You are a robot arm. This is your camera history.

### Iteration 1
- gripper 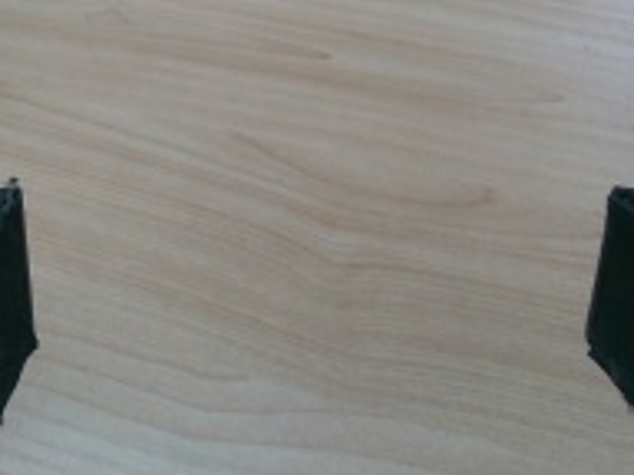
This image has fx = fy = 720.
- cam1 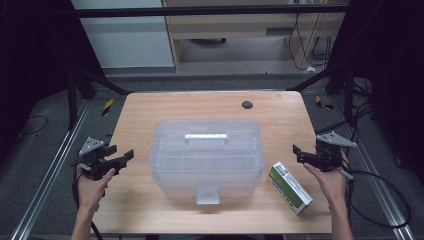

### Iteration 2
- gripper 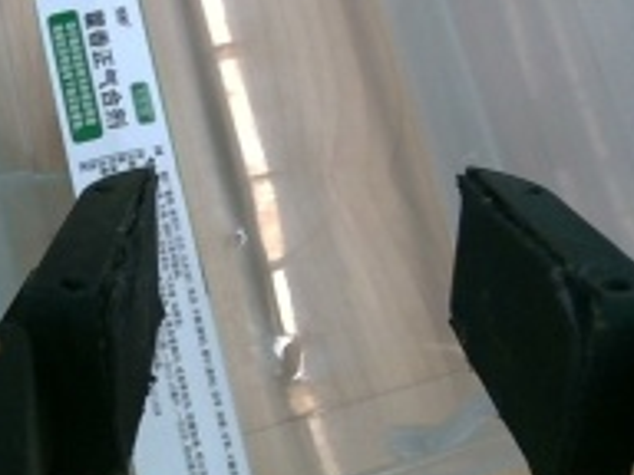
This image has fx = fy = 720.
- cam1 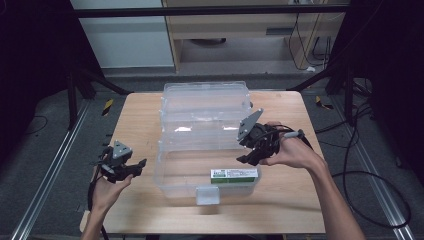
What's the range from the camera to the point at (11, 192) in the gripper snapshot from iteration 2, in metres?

0.171 metres

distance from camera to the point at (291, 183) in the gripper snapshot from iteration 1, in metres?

0.264 metres

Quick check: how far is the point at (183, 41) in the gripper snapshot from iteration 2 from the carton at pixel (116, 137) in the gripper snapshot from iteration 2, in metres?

0.118 metres

